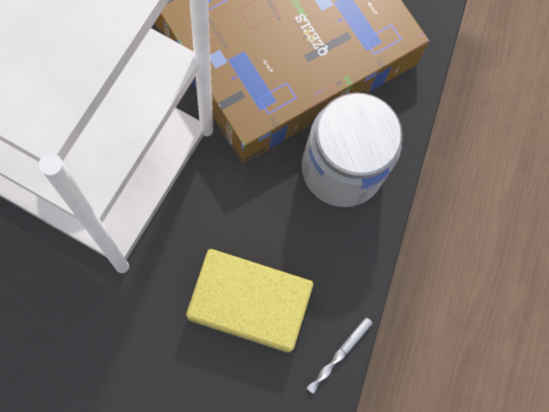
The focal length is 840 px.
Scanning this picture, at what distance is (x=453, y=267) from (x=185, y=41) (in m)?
1.027

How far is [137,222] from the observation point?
2.461ft

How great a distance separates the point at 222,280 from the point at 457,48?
118.6cm

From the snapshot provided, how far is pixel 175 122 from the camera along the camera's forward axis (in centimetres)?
77.5

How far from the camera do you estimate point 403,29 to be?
767mm

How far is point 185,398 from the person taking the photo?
28.76 inches

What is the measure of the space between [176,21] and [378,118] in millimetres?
207

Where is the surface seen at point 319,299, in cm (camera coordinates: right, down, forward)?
(4.1, 8.5, 75.8)

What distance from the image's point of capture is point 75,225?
0.746 metres

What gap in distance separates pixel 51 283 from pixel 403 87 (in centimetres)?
37.8

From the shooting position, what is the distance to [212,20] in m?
0.758

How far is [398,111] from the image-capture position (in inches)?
31.72

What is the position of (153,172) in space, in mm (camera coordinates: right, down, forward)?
(-110, -30, 762)

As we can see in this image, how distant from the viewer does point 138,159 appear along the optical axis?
24.00 inches

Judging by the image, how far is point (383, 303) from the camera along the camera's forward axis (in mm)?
761

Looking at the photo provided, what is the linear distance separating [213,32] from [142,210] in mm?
173

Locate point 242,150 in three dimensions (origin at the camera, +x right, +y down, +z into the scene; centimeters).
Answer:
(-2.9, -5.0, 74.7)
